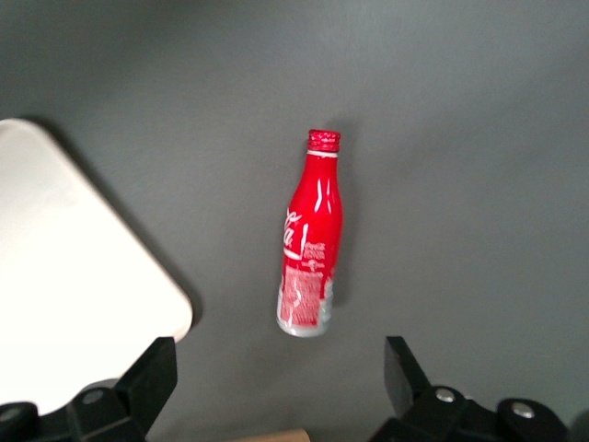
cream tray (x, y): [64, 276]
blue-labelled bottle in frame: false
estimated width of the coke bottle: 2 inches
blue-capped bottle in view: false
